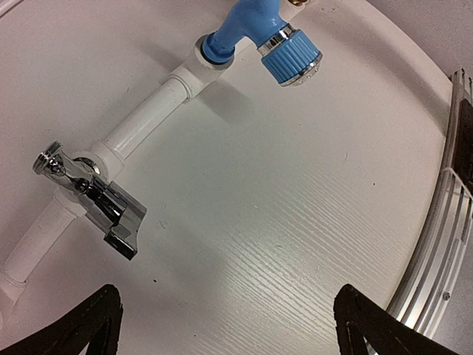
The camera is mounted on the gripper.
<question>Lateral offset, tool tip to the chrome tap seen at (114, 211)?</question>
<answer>6.2 cm left</answer>
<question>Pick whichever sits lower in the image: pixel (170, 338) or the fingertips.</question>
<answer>pixel (170, 338)</answer>
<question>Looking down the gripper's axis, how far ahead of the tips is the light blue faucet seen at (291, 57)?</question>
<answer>10.5 cm</answer>
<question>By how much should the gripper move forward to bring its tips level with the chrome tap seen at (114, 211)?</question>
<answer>4.0 cm</answer>
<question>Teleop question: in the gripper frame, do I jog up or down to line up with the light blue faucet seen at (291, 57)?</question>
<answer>up</answer>
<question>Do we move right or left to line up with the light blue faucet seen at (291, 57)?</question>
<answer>right</answer>
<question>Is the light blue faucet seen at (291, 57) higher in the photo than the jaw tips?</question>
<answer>yes</answer>
